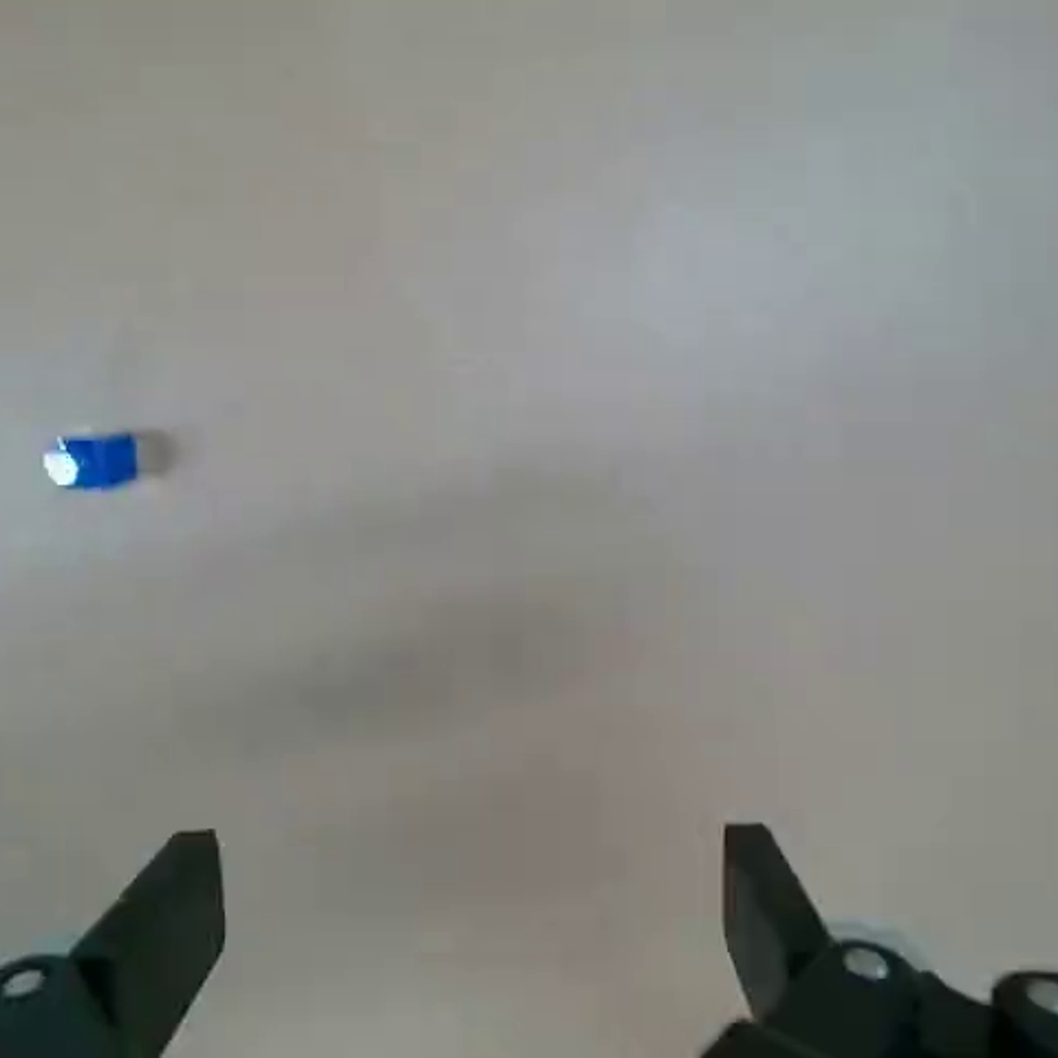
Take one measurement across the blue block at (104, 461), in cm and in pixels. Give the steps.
Real size ≈ 5.8 cm
Edge pixels: (45, 466), (137, 459)
Size in the image = √((137 - 45)² + (466 - 459)²) = 92 px
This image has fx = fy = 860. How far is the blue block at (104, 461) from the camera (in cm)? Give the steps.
Distance from the camera = focal length · real size / size in the image = 860 · 5.8 / 92 = 54.2 cm
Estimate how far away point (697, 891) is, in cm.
59.5
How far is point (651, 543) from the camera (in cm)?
56.1
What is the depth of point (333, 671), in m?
0.594
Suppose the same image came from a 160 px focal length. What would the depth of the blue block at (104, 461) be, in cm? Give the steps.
Distance from the camera = focal length · real size / size in the image = 160 · 5.8 / 92 = 10.1 cm
